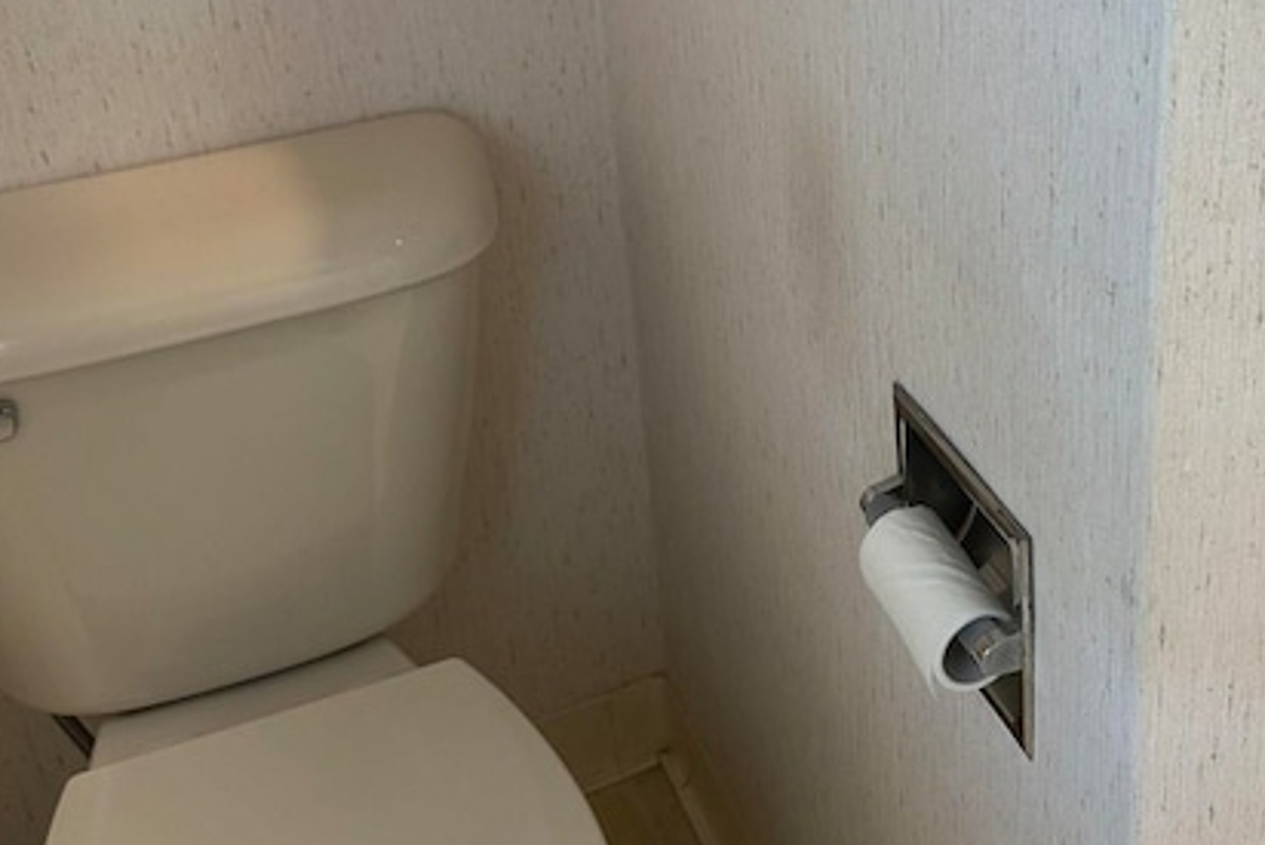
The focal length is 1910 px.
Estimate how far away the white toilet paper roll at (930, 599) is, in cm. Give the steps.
Opposite edges: (882, 513), (991, 686)
Physical size ≈ 11.1 cm
Size in the image = √((991 − 882)² + (686 − 513)²) = 204 px
Distance = focal length × physical size ÷ size in the image = 1910 × 11.1 ÷ 204 = 103.9 cm
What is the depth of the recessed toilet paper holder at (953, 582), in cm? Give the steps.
Opposite edges: (895, 387), (1027, 756)
Physical size ≈ 22.1 cm
Size in the image = √((1027 − 895)² + (756 − 387)²) = 392 px
Distance = focal length × physical size ÷ size in the image = 1910 × 22.1 ÷ 392 = 107.7 cm
